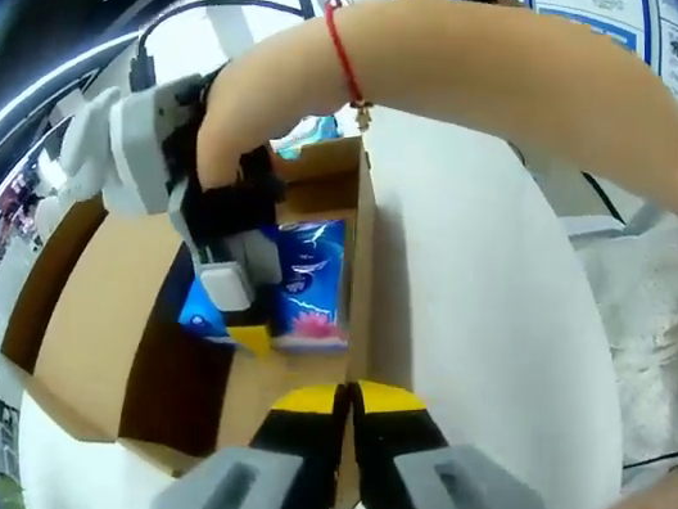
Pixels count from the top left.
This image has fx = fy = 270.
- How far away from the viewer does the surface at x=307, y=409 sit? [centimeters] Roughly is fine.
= 8
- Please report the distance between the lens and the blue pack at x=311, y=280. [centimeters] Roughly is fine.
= 17
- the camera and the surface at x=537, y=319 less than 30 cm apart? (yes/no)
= Yes.
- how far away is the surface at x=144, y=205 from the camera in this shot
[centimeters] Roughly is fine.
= 10
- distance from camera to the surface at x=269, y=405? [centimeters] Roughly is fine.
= 19
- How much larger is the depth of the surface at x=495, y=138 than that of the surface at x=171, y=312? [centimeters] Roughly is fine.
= 18
